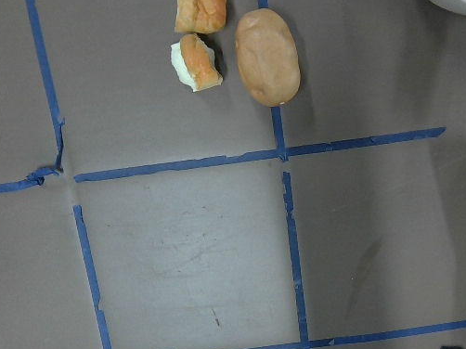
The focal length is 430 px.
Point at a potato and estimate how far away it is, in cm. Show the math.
Position in the image: (265, 45)
Opposite edges: (259, 9), (275, 105)
Size in pixels = √((275 − 259)² + (105 − 9)²) = 97 px
True size ≈ 9.2 cm
Distance from the camera = focal length × true size ÷ size in pixels = 430 × 9.2 ÷ 97 = 40.8 cm
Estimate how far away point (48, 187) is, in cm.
48.1
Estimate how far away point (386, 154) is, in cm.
48.3
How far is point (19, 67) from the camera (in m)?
0.454
